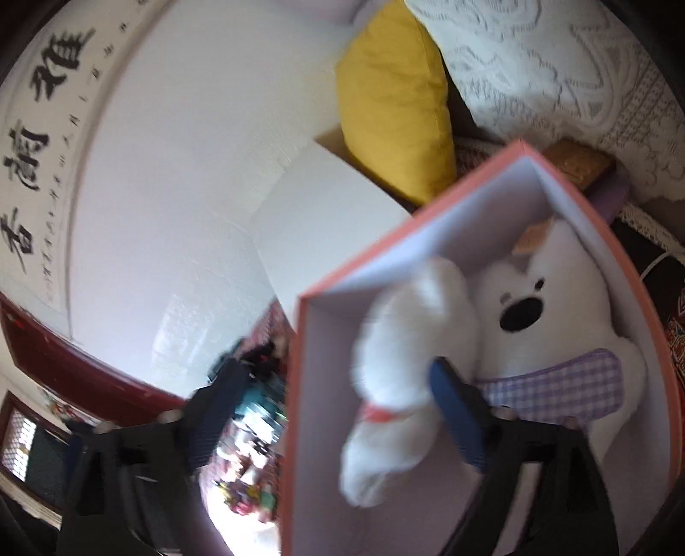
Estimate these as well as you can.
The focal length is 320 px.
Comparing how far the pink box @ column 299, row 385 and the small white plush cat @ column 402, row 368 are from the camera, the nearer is the small white plush cat.
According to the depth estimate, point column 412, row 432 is 19.1 cm from the camera.
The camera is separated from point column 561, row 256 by 16.1 cm.
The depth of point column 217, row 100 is 55.0 cm.
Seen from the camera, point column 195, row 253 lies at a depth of 73.8 cm.
